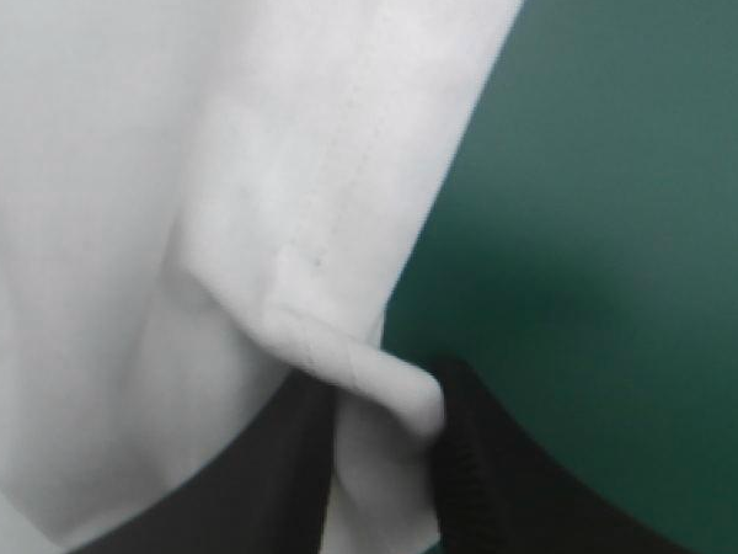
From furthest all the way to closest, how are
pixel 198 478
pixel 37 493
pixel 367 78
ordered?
1. pixel 37 493
2. pixel 367 78
3. pixel 198 478

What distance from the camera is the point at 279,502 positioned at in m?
0.074

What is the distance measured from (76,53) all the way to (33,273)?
0.041 meters

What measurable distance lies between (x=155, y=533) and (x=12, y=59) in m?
0.081

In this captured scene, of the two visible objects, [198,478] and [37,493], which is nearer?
[198,478]

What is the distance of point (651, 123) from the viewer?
0.106m

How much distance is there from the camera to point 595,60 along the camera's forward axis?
10.2cm

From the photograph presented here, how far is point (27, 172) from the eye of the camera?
0.355 feet

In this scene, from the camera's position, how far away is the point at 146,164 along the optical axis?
0.355 feet

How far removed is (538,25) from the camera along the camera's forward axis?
100mm

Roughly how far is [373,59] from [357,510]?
0.287ft

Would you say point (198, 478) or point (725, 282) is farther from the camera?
point (725, 282)

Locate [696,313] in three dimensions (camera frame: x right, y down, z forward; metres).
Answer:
(0.063, 0.007, 0.119)

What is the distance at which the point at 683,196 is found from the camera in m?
0.110

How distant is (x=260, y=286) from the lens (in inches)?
4.31

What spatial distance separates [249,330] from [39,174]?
46mm

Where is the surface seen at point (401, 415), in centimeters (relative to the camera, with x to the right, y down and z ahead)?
(0.6, 2.4, 10.9)

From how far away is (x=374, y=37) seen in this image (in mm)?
100

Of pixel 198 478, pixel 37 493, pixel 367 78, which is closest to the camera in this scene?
pixel 198 478

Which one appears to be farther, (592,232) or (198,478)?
(592,232)

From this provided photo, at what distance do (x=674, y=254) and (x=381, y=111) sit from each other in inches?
2.41

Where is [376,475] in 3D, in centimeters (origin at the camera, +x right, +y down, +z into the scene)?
(0.2, 3.9, 12.3)

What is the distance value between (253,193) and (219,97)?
0.057ft
